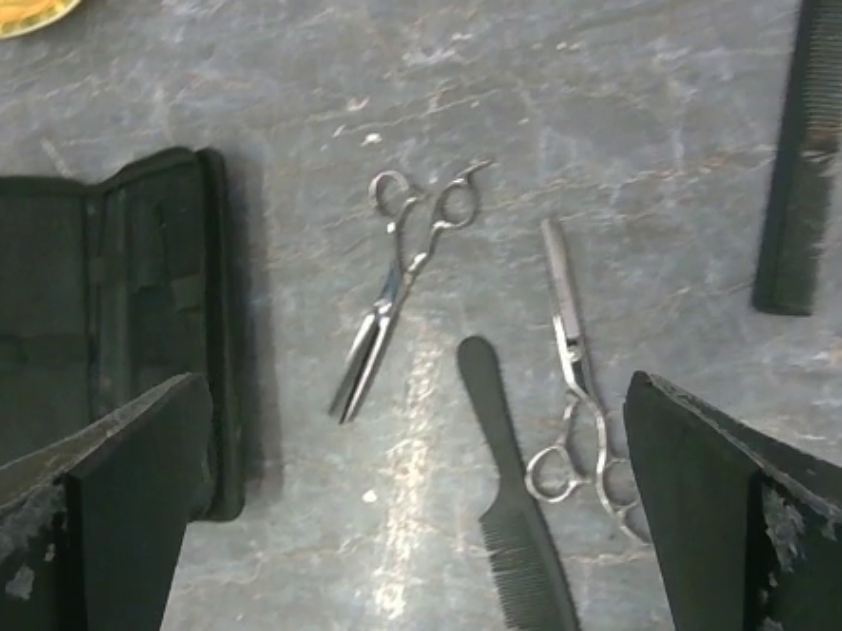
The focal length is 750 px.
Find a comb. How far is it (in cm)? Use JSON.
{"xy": [529, 574], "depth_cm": 37.8}
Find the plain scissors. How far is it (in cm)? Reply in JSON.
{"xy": [394, 194], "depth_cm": 42.6}
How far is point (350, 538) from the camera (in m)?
0.41
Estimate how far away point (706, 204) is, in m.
0.37
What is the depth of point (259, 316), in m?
0.45
